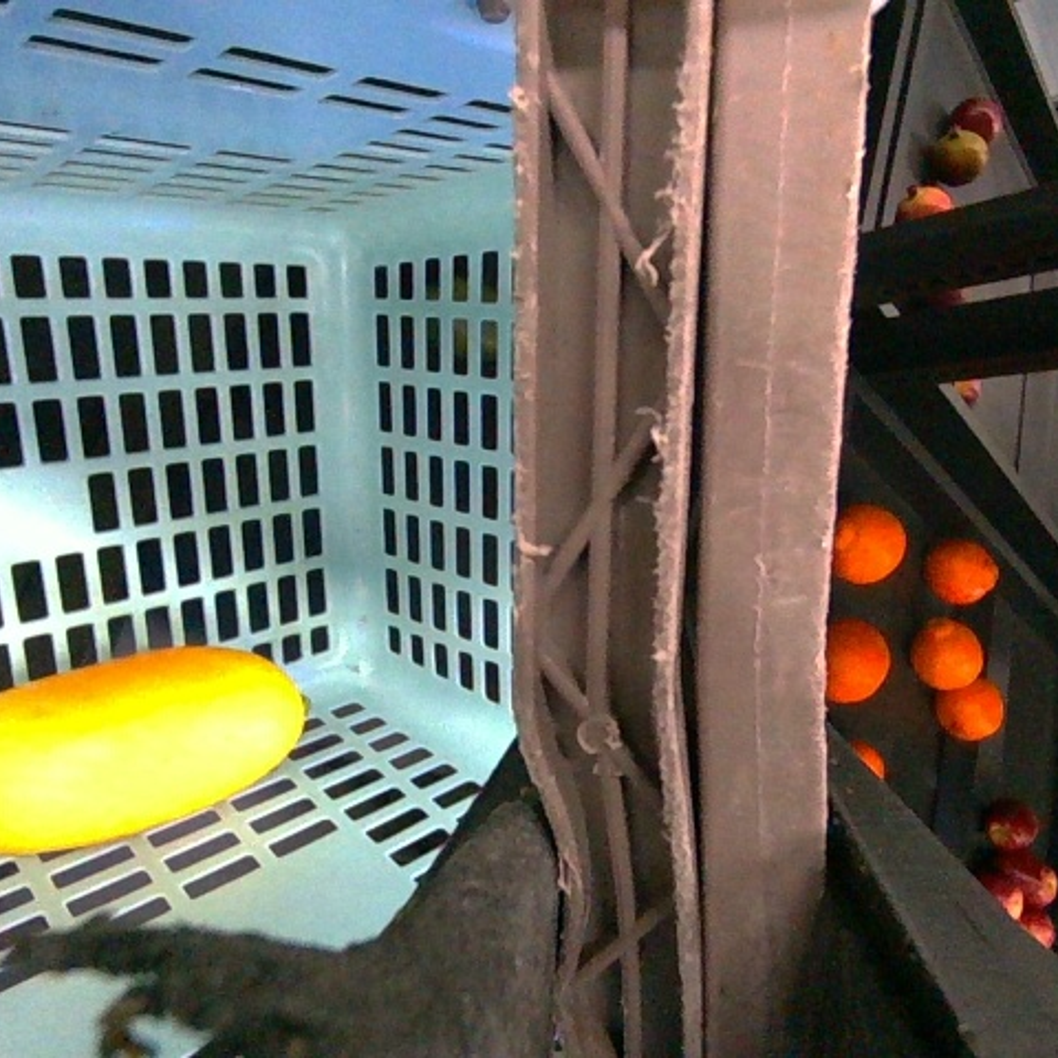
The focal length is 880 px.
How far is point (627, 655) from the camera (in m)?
0.079
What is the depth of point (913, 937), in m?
0.063
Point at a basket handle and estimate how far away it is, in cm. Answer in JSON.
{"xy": [402, 159], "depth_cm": 26.2}
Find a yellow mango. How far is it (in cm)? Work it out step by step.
Pixel: (100, 743)
Edges: (81, 669), (126, 835)
Span in the image = sqrt((126 - 81)**2 + (835 - 669)**2) = 172 px
True span ~ 5.7 cm
Depth = focal length * true span / span in the image = 880 * 5.7 / 172 = 29.2 cm
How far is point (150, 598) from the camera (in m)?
0.333
